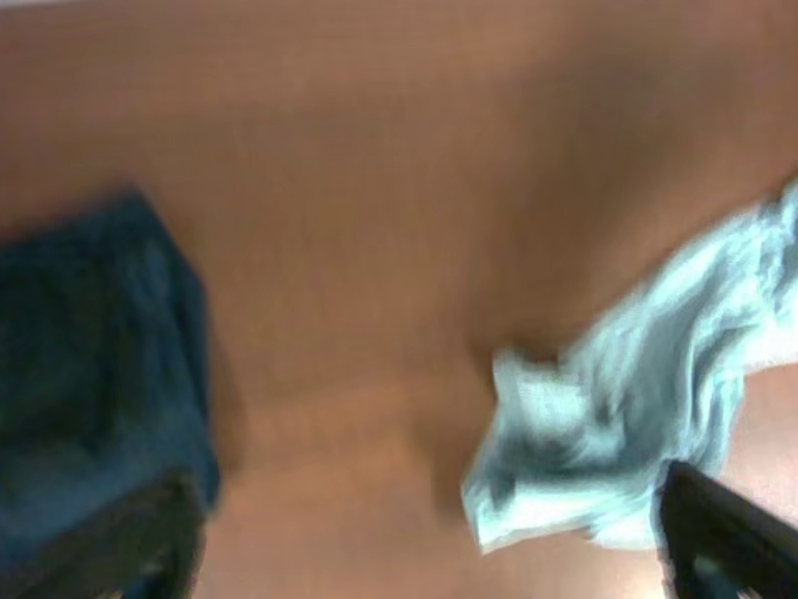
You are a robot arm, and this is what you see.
- the navy garment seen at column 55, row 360 distance along gripper axis: 25 centimeters
- the navy garment lateral displacement from the gripper axis: left: 26 centimeters
